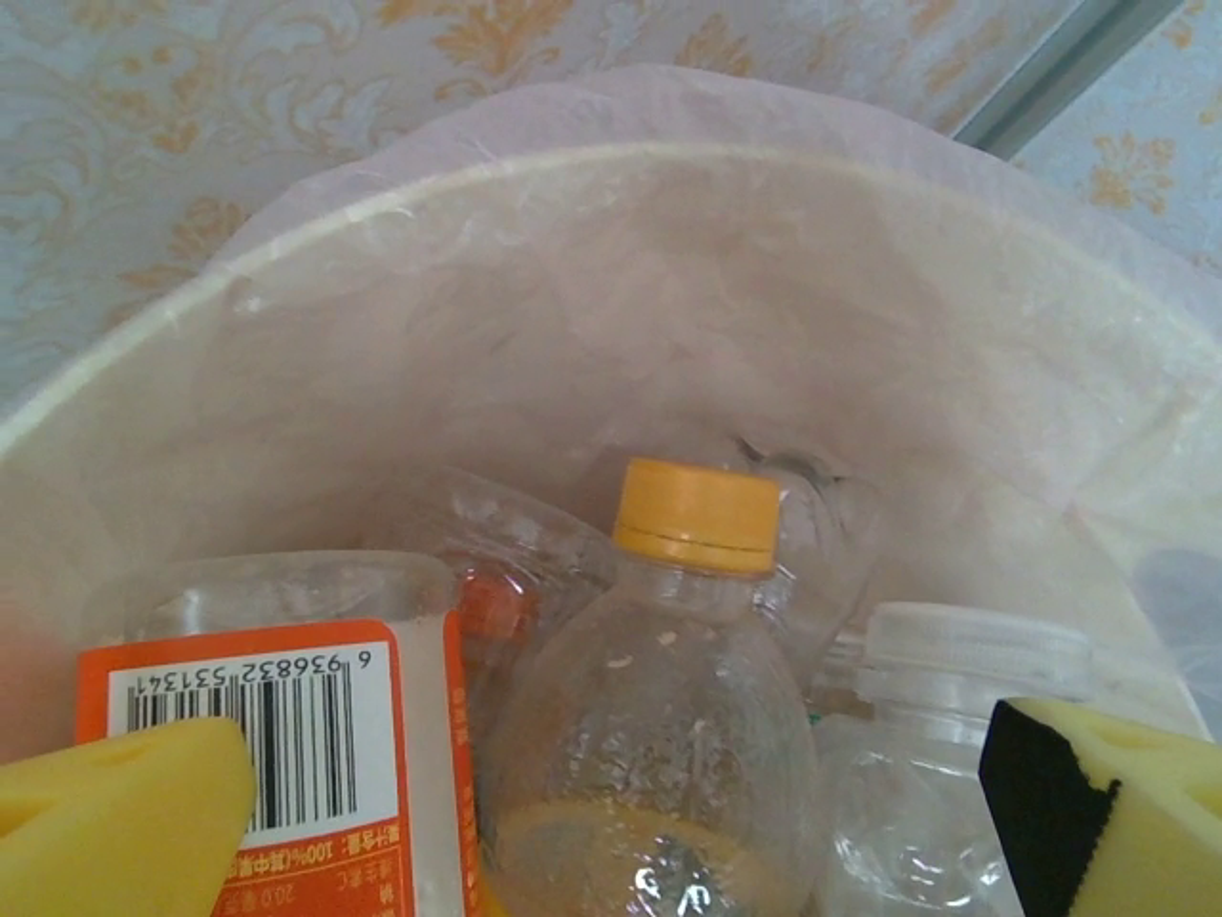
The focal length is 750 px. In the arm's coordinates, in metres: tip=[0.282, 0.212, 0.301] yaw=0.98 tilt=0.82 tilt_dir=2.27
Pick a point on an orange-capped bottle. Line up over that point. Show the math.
Orange-capped bottle: pixel (659, 747)
Spot straight below the gripper: (546, 730)
Offset right in the picture ≈ 0.018 m
Offset up in the picture ≈ -0.002 m
Picture right, in the arm's axes = (cos(yaw), sin(yaw)) = (cos(0.98), sin(0.98)) = (0.557, 0.830)
Picture up, in the arm's axes = (-sin(yaw), cos(yaw)) = (-0.830, 0.557)
Move = offset right × picture right + offset up × picture up = 0.018 × (0.557, 0.830) + (-0.002) × (-0.830, 0.557) = (0.012, 0.014) m
Goal = tip + move = (0.282, 0.212) + (0.012, 0.014) = (0.294, 0.226) m
Length of the move = √(0.012² + 0.014²) = 0.018 m
Lined up already (within 0.02 m)? 0.018 < 0.02, so yes
